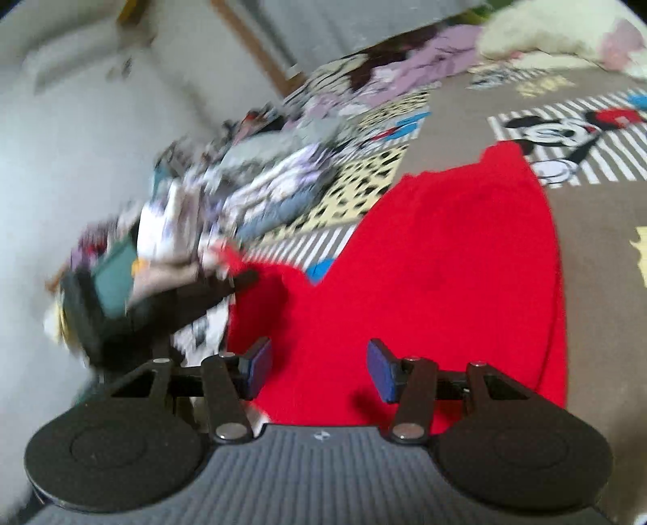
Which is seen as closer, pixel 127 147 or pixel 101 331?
pixel 101 331

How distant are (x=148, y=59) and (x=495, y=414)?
282.5 cm

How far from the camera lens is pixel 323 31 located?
1.275m

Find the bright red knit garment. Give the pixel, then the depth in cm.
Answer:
(444, 263), 23.4 cm

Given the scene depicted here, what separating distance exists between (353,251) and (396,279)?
9.3 centimetres

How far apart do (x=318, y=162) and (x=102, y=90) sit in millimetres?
2125

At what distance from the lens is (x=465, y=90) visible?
66.5 centimetres

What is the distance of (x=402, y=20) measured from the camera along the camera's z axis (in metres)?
1.086

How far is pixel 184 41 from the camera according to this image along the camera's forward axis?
161.8cm

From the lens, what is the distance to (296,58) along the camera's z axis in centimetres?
148.2

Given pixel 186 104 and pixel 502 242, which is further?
pixel 186 104

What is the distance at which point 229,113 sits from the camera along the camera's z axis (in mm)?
2016

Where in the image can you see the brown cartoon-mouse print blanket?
(586, 226)

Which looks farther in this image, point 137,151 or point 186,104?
point 186,104

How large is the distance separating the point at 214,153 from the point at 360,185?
1.754 metres

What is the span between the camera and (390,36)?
1182 mm

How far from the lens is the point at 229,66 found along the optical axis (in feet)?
5.615

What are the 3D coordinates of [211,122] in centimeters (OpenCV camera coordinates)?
(-87.4, -121.8, 211.7)

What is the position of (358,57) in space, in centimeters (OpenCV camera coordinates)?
(20.5, -113.3, 128.6)
